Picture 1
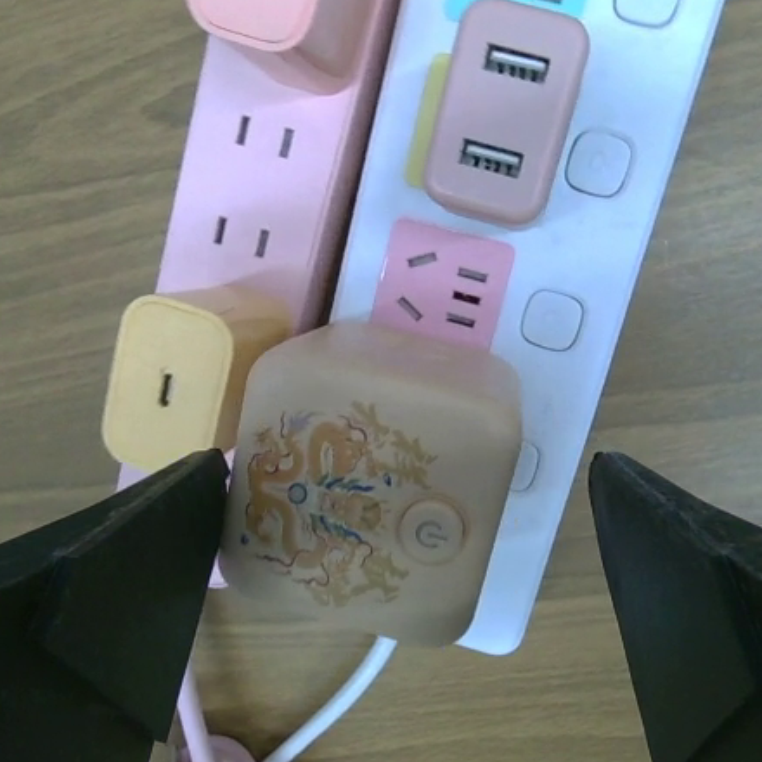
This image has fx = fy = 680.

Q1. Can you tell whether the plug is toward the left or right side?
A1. right

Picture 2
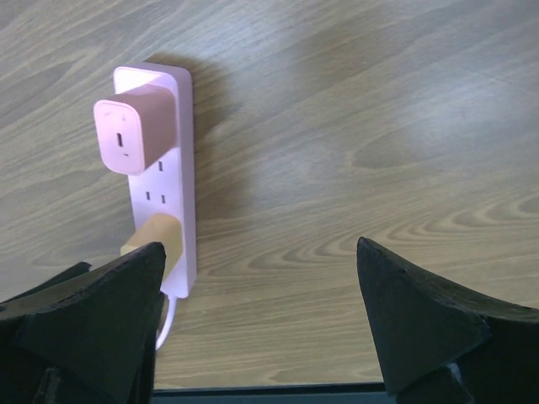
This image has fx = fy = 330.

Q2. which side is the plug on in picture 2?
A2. left

